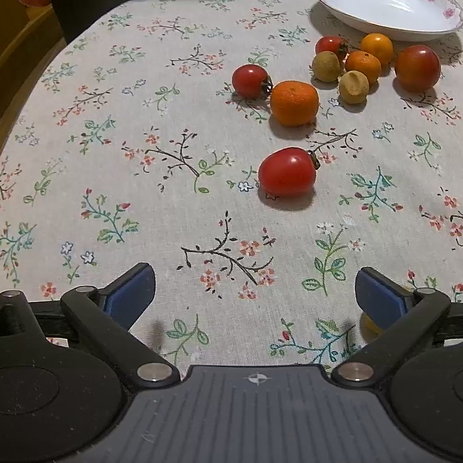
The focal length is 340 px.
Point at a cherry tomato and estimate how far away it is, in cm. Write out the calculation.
Location: (250, 80)
Endpoints: (234, 90), (268, 75)
Span in pixels = √((268 - 234)² + (90 - 75)²) = 37 px
True span ≈ 3.0 cm
Distance from the camera = focal length · true span / span in pixels = 340 · 3.0 / 37 = 27.6 cm
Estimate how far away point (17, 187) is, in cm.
23.1
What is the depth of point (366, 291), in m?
0.124
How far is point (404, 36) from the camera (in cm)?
28.3
